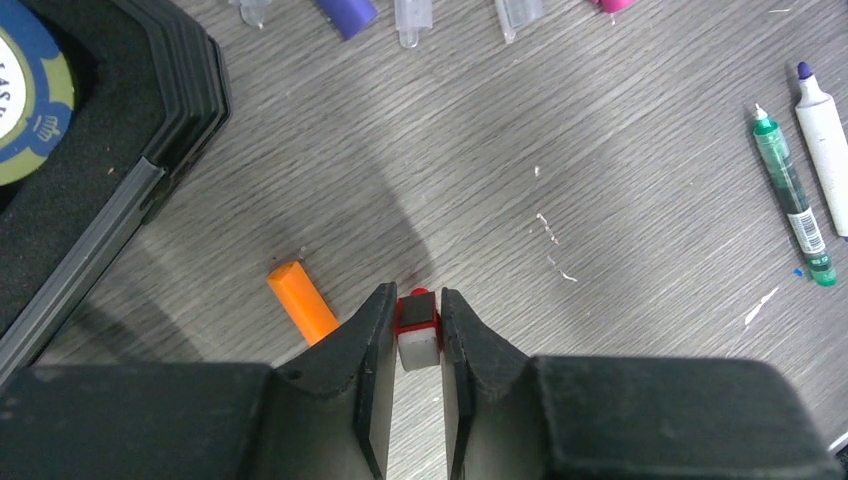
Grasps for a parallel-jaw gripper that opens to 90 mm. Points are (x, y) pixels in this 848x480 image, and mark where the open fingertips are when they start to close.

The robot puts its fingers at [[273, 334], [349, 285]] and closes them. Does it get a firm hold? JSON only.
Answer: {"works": true}

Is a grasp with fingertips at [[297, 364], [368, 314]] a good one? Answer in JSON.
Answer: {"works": false, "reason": "misses"}

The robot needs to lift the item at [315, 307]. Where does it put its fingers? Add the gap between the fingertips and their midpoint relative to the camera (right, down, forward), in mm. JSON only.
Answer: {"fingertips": [[230, 332], [367, 261]], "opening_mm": 53, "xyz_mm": [-43, 19, 152]}

